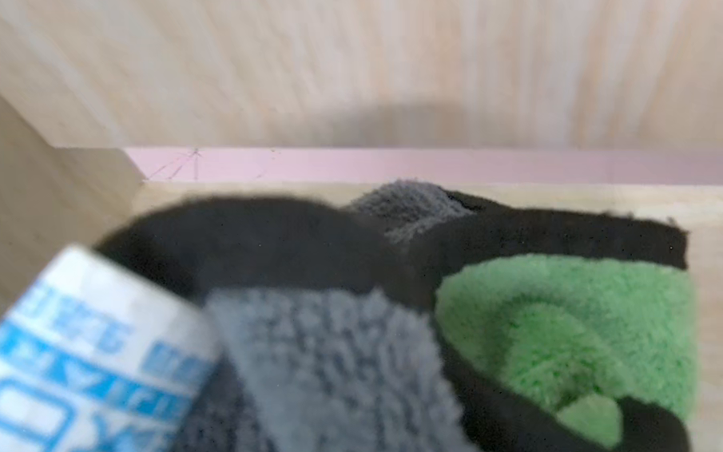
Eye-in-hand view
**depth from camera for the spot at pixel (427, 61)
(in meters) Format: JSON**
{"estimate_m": 0.108}

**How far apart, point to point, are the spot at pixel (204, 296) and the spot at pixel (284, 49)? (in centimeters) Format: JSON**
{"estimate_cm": 6.2}

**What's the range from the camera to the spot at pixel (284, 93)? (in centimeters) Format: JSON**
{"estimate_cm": 12.3}

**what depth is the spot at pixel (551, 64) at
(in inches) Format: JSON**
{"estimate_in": 4.0}

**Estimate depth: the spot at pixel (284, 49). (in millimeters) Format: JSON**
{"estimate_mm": 113}

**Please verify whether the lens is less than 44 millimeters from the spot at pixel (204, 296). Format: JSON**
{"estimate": false}

